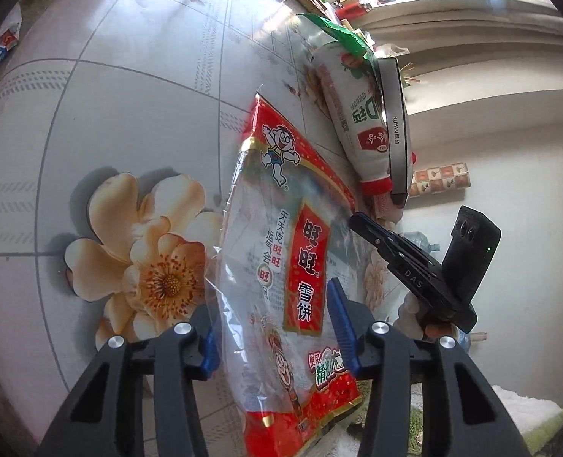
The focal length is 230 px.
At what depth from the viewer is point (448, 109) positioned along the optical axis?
1.018 metres

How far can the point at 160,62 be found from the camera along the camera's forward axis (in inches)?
4.08

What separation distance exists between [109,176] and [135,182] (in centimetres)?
1.4

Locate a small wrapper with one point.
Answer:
(0, 46)

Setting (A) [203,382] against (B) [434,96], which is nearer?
(A) [203,382]

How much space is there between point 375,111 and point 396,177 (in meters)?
0.098

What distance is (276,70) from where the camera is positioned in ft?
0.643

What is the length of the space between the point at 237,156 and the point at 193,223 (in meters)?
0.056

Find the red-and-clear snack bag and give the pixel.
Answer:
(282, 289)

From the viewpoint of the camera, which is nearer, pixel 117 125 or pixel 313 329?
pixel 117 125

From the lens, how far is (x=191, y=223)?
0.116 metres

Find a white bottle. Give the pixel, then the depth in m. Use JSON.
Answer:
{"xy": [352, 114], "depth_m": 0.235}

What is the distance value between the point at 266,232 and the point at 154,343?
0.098m

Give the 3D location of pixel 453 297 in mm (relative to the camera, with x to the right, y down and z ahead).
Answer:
(165, 67, 173)

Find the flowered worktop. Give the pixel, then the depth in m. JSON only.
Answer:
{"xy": [92, 138], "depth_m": 0.076}

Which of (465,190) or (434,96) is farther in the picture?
(465,190)

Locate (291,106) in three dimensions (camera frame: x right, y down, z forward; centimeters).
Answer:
(0.9, -11.8, 20.5)

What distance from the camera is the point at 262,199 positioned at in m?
0.152

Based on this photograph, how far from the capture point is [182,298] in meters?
0.106

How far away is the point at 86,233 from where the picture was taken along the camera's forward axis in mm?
73

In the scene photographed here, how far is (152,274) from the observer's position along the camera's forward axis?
95 millimetres

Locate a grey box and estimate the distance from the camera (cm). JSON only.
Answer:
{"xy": [396, 130], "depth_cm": 24.8}
